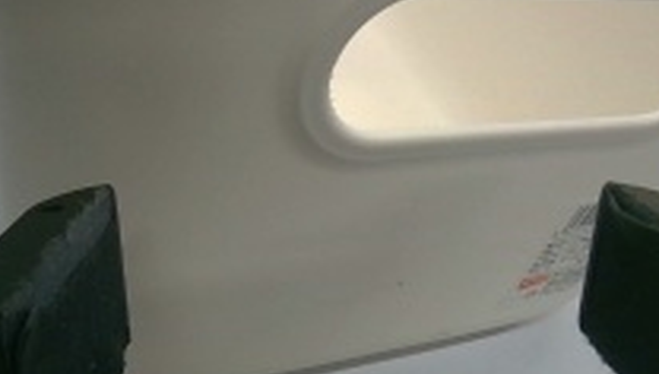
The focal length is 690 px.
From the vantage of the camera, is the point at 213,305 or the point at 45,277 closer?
the point at 45,277

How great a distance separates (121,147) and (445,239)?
0.239ft

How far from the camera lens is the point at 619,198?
10.2 cm

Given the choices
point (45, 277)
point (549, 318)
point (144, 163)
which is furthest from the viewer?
point (549, 318)

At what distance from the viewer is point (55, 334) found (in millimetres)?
78

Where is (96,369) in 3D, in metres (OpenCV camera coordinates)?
(-0.031, 0.024, 0.088)

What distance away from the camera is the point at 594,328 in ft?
0.332

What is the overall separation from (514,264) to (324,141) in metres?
0.080

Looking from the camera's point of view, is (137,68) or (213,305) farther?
(213,305)

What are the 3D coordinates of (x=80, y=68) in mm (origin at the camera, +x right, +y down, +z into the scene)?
(-32, -15, 90)

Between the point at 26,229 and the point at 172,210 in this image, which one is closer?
the point at 26,229

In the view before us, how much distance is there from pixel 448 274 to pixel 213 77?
8.5cm

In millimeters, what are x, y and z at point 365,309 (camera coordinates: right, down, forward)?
(8, 28, 158)

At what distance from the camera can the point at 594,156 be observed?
0.143 meters

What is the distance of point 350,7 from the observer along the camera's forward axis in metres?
0.092

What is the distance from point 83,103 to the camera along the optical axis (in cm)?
9.4

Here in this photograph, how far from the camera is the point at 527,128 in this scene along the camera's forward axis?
128 millimetres

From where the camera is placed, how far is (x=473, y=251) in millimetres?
154

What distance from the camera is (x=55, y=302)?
7.8 centimetres

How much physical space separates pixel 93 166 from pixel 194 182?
0.058 ft

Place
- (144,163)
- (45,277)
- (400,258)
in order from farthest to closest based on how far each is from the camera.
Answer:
(400,258), (144,163), (45,277)

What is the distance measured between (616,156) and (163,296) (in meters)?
0.097
